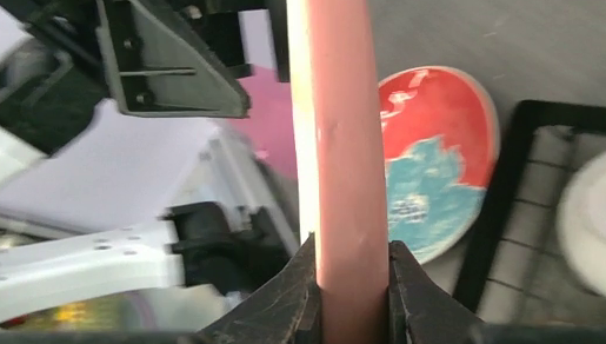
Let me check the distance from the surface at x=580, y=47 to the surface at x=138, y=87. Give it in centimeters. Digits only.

37.8

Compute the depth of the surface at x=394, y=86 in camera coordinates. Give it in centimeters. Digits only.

54.7

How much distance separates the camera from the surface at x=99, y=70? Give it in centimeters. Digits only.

39.1

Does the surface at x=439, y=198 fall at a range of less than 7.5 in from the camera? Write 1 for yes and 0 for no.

0

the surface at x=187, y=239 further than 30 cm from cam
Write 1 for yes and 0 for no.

1

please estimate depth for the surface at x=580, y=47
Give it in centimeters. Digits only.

43.8

